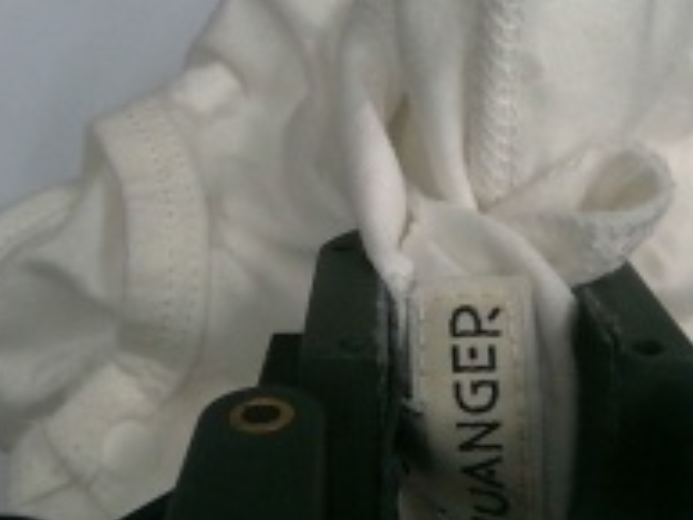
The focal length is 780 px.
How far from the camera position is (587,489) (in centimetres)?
8.5

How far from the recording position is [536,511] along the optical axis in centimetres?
9.1

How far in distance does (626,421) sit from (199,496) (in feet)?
0.141

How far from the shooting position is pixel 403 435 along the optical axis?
9.2 centimetres

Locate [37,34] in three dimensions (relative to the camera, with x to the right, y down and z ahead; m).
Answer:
(-0.105, -0.078, 0.271)

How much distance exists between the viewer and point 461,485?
0.091 m

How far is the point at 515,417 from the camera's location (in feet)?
0.287

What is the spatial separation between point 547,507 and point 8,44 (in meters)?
0.248

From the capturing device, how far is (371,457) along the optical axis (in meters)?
0.079

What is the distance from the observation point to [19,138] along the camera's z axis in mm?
261

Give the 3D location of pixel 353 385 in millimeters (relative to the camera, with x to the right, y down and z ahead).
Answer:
(1, 13, 79)

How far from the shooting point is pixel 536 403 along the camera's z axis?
87 mm

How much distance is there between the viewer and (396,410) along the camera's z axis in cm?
9.1

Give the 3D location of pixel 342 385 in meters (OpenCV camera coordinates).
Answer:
(0.000, 0.013, 0.079)
